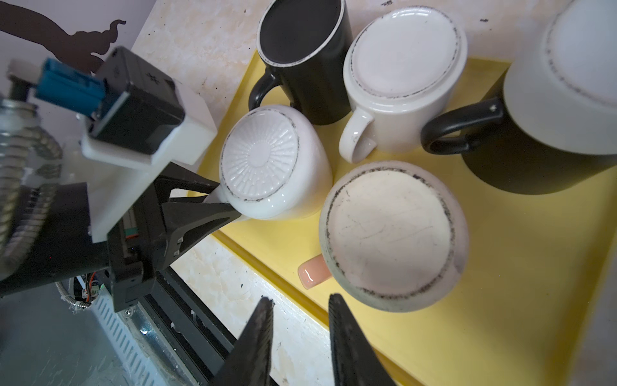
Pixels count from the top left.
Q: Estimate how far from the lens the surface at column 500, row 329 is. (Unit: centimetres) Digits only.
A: 16.0
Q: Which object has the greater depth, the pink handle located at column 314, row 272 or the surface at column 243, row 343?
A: pink handle located at column 314, row 272
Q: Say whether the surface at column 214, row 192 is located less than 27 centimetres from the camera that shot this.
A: yes
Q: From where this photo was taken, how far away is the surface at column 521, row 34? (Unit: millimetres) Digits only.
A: 200
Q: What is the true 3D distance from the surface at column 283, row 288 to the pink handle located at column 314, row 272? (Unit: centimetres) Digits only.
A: 7.3
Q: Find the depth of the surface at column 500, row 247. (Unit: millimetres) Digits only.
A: 171
